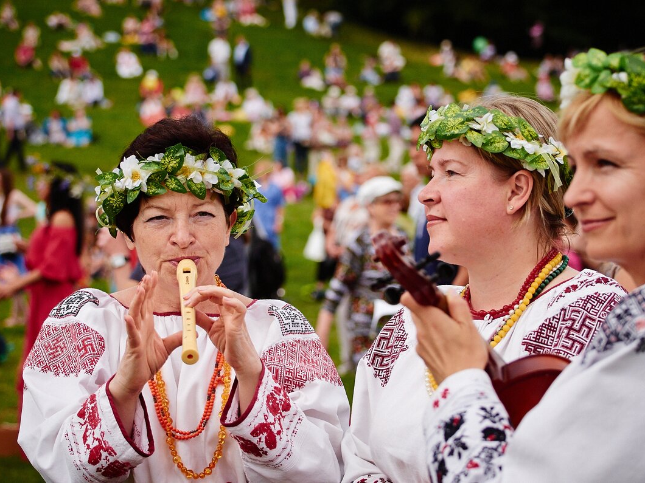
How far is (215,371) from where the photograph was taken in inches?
123

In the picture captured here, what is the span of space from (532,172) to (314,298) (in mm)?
10099

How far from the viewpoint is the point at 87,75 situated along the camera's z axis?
101 ft

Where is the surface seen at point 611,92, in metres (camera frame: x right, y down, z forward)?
(0.70, -0.36, 2.03)

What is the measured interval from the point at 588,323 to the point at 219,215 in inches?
56.3

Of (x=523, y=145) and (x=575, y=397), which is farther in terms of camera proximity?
(x=523, y=145)

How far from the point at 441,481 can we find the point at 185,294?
1.21 metres

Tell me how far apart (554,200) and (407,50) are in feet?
146

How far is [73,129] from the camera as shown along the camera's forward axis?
86.7 feet

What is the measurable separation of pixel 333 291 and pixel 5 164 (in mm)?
18466

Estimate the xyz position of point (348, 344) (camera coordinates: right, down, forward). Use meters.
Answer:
(0.27, 1.08, 8.75)

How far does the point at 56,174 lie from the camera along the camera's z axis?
22.9 feet

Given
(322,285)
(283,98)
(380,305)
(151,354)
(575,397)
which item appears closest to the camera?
(575,397)

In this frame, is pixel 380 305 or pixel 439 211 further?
pixel 380 305

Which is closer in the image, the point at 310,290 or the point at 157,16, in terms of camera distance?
the point at 310,290

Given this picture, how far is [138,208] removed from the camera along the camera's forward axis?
10.6 ft

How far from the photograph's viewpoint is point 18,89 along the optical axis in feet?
103

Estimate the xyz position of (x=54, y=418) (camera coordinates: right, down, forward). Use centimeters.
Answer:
(-93, 62, 289)

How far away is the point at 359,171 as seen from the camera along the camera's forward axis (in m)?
20.5

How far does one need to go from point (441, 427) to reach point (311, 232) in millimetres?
16235

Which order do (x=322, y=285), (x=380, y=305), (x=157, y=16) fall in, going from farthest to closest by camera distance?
(x=157, y=16) → (x=322, y=285) → (x=380, y=305)

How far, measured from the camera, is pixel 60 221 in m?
7.14

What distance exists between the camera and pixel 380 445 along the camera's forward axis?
9.12 ft
